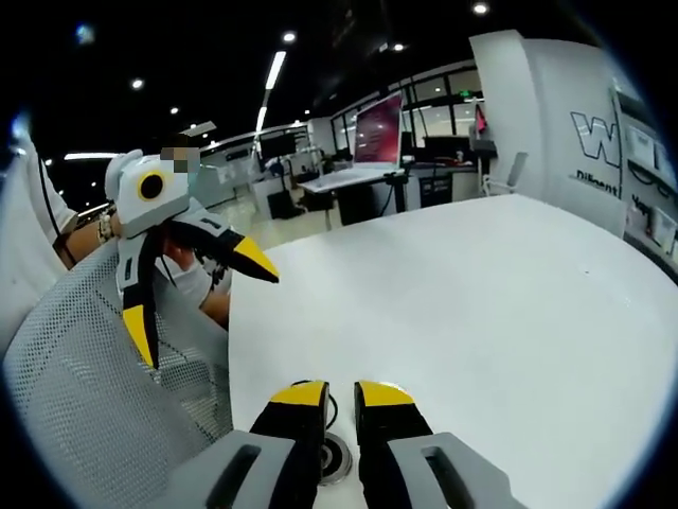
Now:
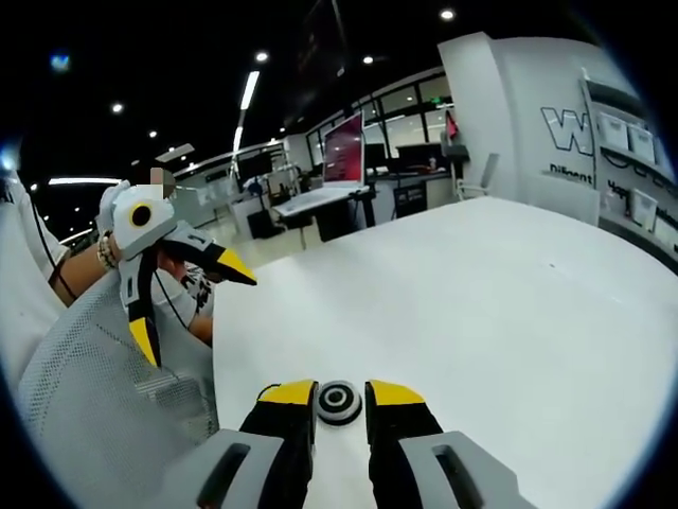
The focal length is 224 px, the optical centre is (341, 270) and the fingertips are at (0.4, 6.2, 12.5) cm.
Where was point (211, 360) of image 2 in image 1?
[226, 344]
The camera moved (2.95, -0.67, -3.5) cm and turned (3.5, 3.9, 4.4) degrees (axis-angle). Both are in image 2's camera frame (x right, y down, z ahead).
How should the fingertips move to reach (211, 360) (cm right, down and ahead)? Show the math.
Same point in image 1: (226, 344)
Lens distortion: too large to triangulate
Depth ≈ 26.6 cm
Right of the camera ≈ -18.9 cm
Down from the camera ≈ 12.9 cm
From the fingertips = (right, down, depth) - fingertips = (-18.9, 12.9, 26.6) - (0.4, 6.2, 12.5) = (-19.3, 6.7, 14.1) cm
Would closing now pinch that exact spot? no
